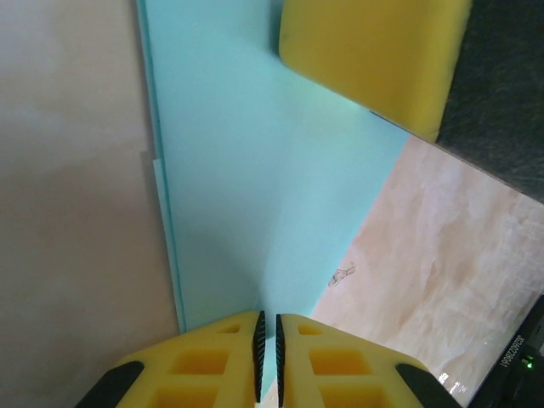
Looking through the camera, the paper at <255, 169> is about 82 mm away.
The horizontal offset in the image from the tool tip to the paper at <255, 169> is 4 mm to the left.
The gripper's vertical error to the paper at <255, 169>, expressed in its own frame, is 44 mm up.
